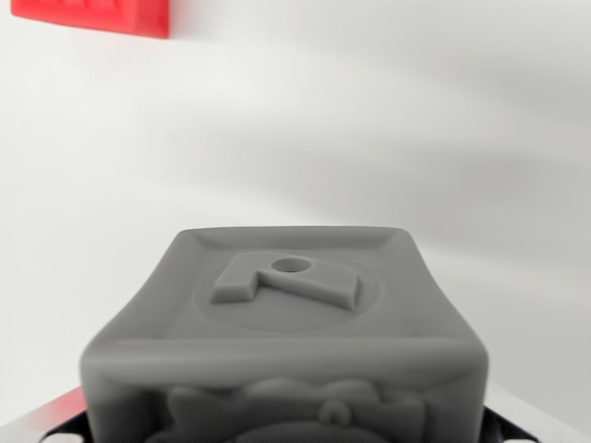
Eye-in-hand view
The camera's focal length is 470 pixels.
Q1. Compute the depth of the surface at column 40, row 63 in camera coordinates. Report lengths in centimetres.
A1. 25.2

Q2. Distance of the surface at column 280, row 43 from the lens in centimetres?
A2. 24.8

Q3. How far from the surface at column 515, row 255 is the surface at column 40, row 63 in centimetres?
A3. 28.8

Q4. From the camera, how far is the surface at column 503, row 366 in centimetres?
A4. 30.2

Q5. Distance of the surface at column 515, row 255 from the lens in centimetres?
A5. 28.0

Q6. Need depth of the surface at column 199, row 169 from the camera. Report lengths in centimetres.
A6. 26.7

